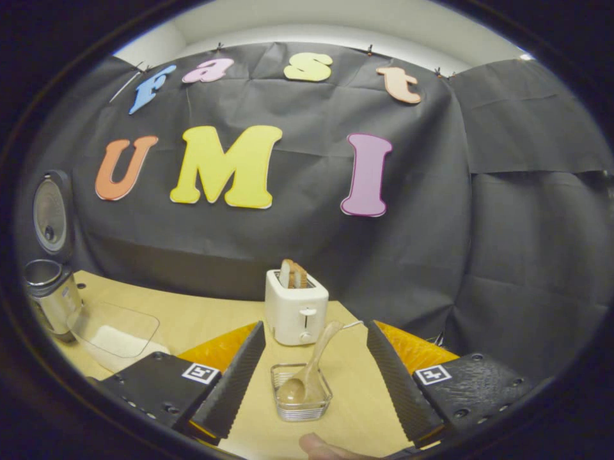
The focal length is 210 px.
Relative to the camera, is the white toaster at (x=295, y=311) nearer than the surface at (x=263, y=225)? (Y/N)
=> Y
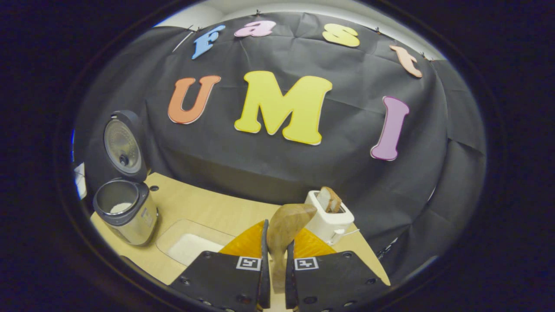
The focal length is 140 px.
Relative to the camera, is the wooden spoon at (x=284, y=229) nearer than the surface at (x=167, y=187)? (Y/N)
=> Y
